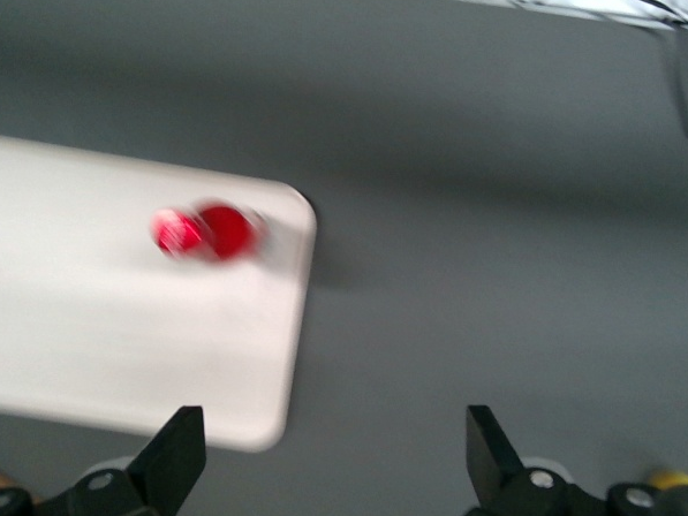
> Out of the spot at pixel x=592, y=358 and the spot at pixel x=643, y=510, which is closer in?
The spot at pixel x=643, y=510
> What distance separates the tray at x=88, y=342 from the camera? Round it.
46 centimeters
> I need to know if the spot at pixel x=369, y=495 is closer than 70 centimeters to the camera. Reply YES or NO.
YES
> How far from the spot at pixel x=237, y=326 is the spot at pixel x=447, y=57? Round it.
35 centimeters
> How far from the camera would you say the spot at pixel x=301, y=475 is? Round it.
47 centimeters
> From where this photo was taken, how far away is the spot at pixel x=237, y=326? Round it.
46 centimeters
